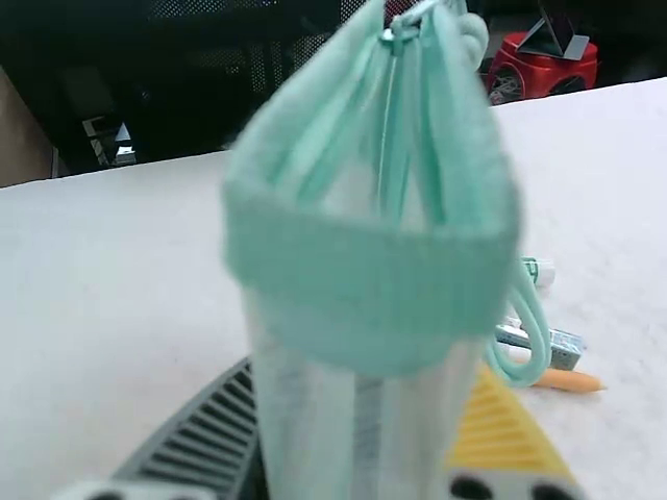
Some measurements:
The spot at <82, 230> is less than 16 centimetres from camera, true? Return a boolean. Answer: False
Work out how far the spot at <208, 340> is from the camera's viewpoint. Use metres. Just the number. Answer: 0.309
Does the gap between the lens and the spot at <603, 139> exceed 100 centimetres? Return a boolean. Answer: False
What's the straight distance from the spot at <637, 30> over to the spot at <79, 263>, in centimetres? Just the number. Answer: 195.0
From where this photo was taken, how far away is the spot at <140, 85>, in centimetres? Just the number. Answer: 55.8
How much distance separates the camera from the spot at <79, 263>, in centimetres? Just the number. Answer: 36.6
